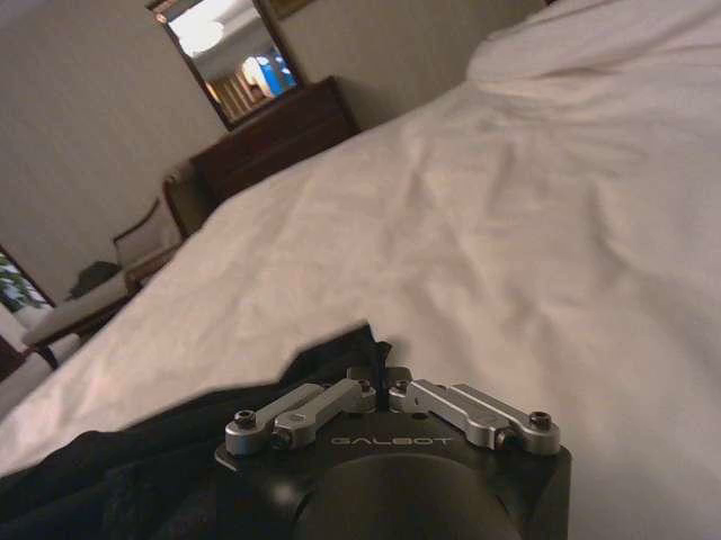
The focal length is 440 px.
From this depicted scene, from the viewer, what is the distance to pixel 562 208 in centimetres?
40.1

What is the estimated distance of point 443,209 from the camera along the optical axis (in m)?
0.551

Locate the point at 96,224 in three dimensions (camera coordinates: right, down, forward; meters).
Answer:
(-2.182, -0.415, 3.692)

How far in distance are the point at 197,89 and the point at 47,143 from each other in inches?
50.83

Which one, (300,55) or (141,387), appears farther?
(300,55)

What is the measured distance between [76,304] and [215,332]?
11.015ft

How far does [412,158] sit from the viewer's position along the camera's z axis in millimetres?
769

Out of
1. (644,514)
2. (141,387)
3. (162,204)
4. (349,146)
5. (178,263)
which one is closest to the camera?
(644,514)

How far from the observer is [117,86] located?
3.263 metres

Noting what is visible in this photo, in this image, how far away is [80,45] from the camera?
3152 mm

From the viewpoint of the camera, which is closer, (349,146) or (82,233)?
(349,146)

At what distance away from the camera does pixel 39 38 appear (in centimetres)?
313.3

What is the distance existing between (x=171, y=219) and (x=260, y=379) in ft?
9.393

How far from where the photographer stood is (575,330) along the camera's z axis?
0.903 ft

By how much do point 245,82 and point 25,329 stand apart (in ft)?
11.298

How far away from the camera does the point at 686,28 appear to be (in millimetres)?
530

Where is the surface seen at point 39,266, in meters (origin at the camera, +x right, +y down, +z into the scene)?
(-2.765, -0.066, 3.837)

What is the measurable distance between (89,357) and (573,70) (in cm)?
99.7

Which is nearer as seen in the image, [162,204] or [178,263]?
[178,263]

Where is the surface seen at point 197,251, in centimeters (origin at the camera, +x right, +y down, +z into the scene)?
(-40.1, -5.6, 112.0)

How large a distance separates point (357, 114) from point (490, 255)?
3.198 m

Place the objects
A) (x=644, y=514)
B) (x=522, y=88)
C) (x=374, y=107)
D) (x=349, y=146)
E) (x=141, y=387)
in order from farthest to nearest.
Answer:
(x=374, y=107), (x=349, y=146), (x=522, y=88), (x=141, y=387), (x=644, y=514)

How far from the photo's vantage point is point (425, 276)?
437 mm
